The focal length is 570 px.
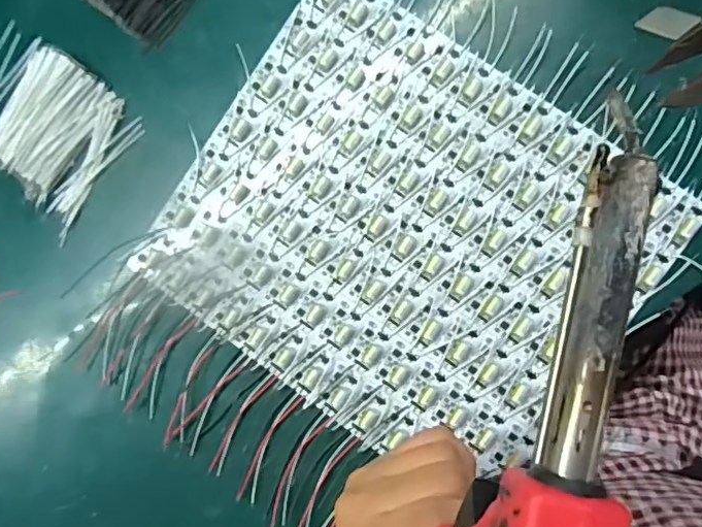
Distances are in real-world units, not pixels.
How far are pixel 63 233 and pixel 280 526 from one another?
251 millimetres

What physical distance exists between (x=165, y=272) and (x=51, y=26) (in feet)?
0.618

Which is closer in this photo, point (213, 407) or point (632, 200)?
point (632, 200)

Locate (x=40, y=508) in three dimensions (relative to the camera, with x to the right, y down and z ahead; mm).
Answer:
(-222, 177, 417)

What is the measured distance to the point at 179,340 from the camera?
39.7 centimetres

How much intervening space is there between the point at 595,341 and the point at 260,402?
0.926ft

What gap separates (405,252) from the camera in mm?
371

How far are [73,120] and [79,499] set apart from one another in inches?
10.47

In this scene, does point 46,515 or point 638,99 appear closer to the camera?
point 638,99

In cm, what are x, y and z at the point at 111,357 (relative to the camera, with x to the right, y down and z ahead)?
(-16.6, 6.6, 40.7)

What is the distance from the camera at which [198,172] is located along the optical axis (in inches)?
15.66

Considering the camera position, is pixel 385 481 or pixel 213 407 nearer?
pixel 385 481

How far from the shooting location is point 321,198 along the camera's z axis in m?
0.383

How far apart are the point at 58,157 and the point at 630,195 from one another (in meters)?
0.386

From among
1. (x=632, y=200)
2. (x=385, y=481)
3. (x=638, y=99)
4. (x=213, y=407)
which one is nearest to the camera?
(x=632, y=200)

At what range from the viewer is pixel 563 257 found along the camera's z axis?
13.93 inches

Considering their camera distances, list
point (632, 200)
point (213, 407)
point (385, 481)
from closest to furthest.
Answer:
point (632, 200)
point (385, 481)
point (213, 407)

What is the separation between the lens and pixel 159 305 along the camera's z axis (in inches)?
15.71

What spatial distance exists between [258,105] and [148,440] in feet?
0.791

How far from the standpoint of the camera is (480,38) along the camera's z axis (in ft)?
1.214

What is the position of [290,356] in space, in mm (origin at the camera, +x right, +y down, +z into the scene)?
(-39, 62, 380)

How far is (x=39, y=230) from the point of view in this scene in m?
0.416

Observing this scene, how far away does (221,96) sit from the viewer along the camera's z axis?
399 millimetres
